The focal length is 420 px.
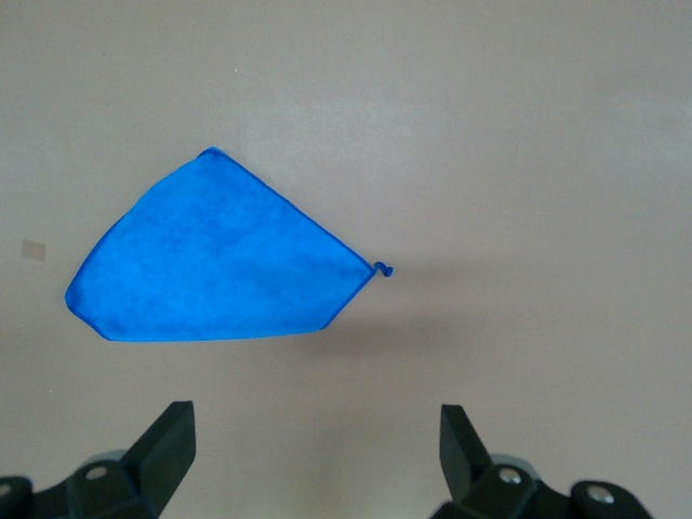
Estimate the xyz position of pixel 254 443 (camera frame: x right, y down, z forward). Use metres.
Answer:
(-0.132, 0.256, 0.582)

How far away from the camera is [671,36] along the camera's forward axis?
0.505 m

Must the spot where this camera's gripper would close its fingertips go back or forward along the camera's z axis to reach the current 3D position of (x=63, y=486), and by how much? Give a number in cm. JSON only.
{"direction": "back", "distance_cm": 6.0}

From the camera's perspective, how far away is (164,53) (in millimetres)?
500

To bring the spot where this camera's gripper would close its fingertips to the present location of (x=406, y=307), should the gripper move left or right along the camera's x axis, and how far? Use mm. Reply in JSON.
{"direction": "right", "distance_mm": 87}

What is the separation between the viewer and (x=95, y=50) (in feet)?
1.633

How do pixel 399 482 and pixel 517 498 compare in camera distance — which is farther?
pixel 399 482

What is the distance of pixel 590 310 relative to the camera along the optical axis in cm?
55.9

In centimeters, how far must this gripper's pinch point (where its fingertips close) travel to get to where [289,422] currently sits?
45.1

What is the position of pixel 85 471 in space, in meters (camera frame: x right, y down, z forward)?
(-0.066, 0.053, 0.105)

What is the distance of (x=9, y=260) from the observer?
21.10 inches

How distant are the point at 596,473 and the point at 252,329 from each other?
0.531 metres

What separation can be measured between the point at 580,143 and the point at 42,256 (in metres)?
0.703

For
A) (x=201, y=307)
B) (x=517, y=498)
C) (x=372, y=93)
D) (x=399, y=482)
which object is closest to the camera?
(x=517, y=498)

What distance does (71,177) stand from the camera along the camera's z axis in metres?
0.521

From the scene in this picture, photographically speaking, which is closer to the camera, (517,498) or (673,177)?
(517,498)

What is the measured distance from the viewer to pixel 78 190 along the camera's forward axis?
1.720 feet

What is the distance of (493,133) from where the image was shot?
0.521 meters

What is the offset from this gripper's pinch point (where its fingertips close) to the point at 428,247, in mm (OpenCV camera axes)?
(114, -78, 379)

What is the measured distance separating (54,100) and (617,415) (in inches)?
33.47

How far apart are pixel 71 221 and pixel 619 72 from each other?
71.1cm

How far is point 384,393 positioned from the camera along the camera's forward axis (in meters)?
0.575

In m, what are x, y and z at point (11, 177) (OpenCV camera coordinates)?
(-0.423, -0.105, 0.520)

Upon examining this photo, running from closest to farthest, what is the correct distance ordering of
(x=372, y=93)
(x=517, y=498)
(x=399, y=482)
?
1. (x=517, y=498)
2. (x=372, y=93)
3. (x=399, y=482)

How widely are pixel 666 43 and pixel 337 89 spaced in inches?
15.90

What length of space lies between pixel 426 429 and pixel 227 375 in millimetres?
285
